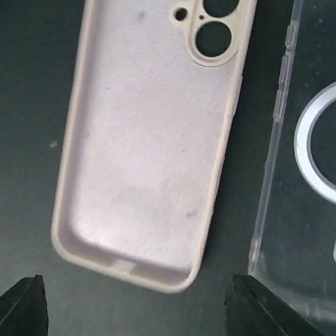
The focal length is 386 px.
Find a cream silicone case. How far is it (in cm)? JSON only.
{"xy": [155, 118], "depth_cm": 18.1}
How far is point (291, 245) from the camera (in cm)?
17.0
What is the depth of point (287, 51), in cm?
16.2
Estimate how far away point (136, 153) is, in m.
0.19
